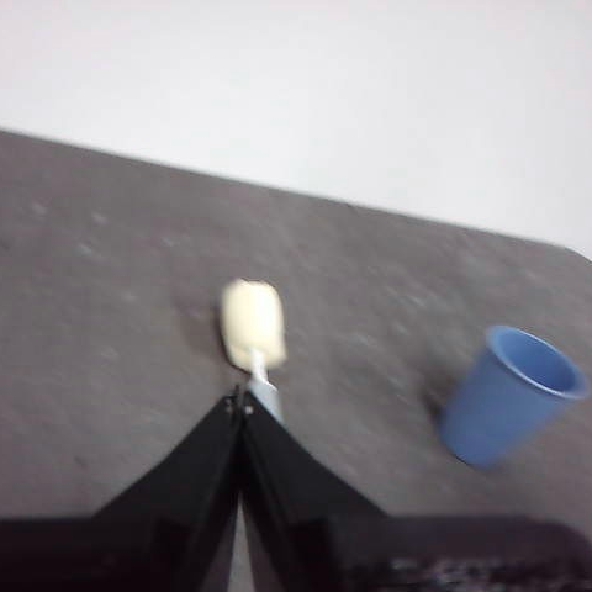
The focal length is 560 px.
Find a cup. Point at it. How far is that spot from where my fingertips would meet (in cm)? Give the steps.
Where the fingertips would meet: at (238, 409), depth ≈ 13.3 cm
Cup: at (521, 382), depth ≈ 43.9 cm
Ahead = object depth - fingertip depth = 43.9 - 13.3 = 30.6 cm
Right of the fingertips ≈ 22.0 cm
Down from the fingertips ≈ 4.0 cm
Straight-line distance = √(ahead² + right² + down²) = √(30.6² + 22.0² + 4.0²) = 37.9 cm
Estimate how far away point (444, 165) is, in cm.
90.1
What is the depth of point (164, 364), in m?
0.468
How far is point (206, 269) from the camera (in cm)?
61.4
